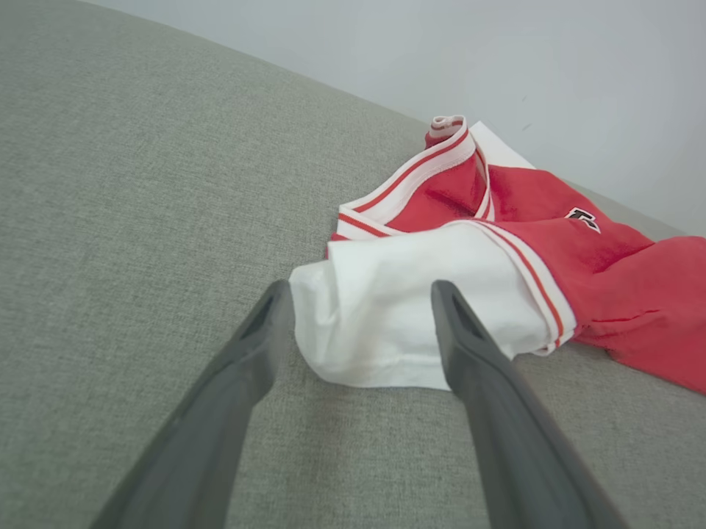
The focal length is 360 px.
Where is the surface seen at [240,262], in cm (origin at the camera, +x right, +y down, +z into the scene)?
(-5.1, -0.1, 16.4)

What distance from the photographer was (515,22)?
453mm

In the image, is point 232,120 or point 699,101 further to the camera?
point 699,101

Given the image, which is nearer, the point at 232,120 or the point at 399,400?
the point at 399,400

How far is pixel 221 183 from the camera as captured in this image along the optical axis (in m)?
0.191

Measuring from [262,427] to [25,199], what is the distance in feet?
0.453

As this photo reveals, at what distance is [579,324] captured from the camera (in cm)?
16.8

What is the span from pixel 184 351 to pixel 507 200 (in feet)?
0.711

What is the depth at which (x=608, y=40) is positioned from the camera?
0.465 meters

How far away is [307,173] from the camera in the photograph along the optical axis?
0.725ft

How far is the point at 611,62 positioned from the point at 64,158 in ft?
2.097

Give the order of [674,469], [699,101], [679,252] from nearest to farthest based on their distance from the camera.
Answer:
[674,469] < [679,252] < [699,101]

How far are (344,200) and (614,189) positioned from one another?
2.098ft

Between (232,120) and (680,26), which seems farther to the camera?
(680,26)

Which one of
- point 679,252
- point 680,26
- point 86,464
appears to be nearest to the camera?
point 86,464

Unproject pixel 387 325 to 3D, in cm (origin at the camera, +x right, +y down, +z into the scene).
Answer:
(1.2, 2.2, 13.3)

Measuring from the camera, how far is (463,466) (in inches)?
5.82

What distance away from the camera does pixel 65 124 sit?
182 millimetres

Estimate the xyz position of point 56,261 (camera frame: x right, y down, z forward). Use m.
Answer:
(-0.115, -0.001, 0.137)

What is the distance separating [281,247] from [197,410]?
0.117 m

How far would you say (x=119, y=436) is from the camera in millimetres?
115

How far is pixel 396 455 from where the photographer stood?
0.141 meters

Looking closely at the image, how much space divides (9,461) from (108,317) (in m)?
0.050
